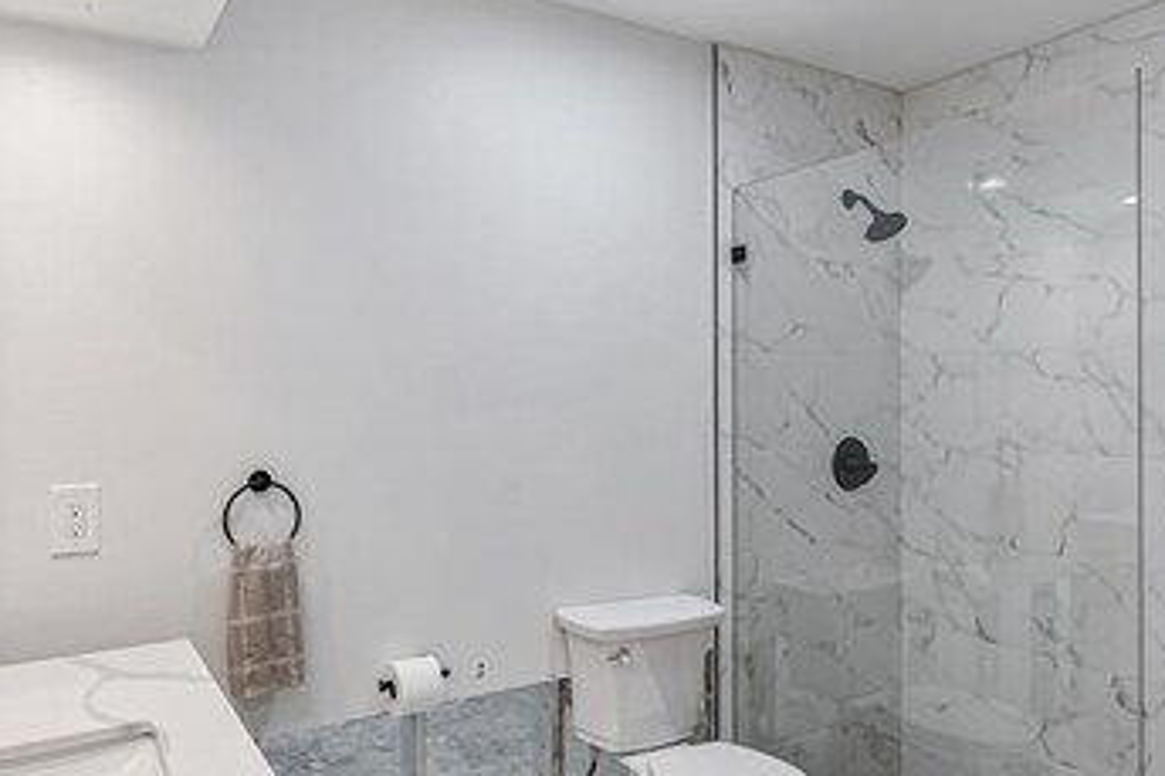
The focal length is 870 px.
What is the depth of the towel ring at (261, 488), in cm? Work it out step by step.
Edge pixels: (220, 509), (303, 509)
Physical size ≈ 18.3 cm
Size in pixels = 303 - 220 = 83 px
Depth = focal length × physical size / size in pixels = 870 × 18.3 / 83 = 191.8 cm
